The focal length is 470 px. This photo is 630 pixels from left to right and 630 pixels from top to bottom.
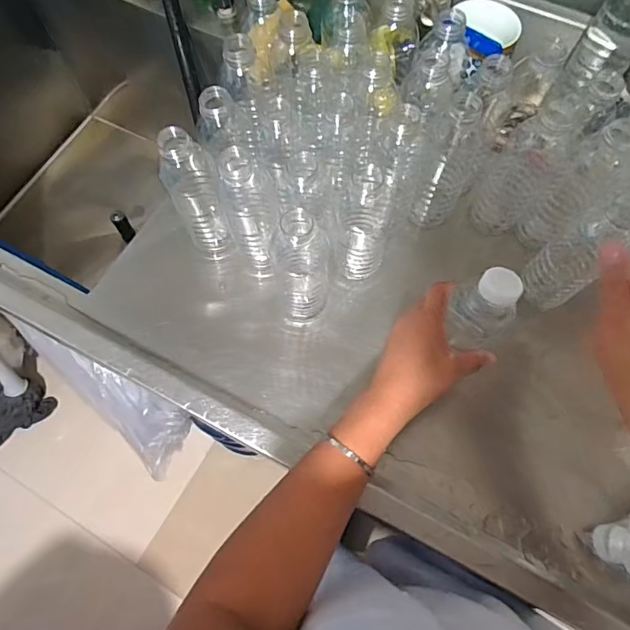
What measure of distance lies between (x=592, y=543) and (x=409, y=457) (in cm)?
18.1

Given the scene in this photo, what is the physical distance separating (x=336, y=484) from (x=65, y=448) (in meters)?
1.399

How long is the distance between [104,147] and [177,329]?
2.469 feet

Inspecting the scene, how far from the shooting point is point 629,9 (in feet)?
1.606

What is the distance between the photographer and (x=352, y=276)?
0.554 metres

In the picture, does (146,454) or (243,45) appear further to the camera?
(146,454)

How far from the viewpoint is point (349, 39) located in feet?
1.594

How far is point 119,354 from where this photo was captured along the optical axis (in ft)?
1.668

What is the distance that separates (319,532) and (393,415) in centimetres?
10.9

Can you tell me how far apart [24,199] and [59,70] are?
0.279m

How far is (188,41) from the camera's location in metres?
0.728

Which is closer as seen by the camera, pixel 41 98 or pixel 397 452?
pixel 397 452

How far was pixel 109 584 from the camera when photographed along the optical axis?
132.4 cm

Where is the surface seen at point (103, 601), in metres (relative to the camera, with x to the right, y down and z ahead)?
(-0.590, 0.800, 1.314)

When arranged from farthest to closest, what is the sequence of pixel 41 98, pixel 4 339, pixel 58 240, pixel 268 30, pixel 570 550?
pixel 4 339
pixel 58 240
pixel 41 98
pixel 268 30
pixel 570 550

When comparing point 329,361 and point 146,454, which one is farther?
point 146,454

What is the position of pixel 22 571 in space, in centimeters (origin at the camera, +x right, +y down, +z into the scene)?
(-77.3, 67.8, 124.6)

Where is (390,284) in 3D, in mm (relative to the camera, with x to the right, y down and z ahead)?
(90, -37, 565)

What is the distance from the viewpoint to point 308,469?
0.380 m

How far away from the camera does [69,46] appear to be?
0.929m

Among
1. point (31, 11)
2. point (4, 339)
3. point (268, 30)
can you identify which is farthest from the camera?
point (4, 339)

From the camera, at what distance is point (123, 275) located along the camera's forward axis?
559mm

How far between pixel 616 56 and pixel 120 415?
3.154 ft
